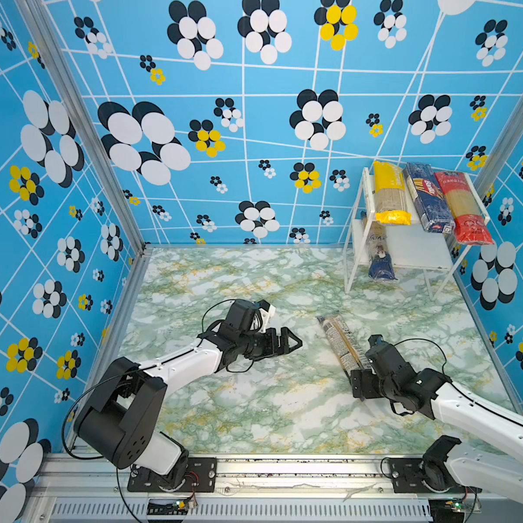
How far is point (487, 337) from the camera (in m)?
1.034
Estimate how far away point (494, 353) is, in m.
0.999
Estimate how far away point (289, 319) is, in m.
1.026
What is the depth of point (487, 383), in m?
0.888
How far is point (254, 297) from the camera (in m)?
1.077
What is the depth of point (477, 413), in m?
0.519
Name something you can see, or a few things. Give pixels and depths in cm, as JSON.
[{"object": "dark blue clear spaghetti bag", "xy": [382, 266], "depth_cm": 90.0}]
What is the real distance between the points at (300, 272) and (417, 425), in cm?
58.1
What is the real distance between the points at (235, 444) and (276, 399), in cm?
15.2
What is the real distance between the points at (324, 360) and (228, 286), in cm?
40.5
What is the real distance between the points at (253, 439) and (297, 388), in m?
0.172
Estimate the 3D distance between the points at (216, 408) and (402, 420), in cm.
48.6
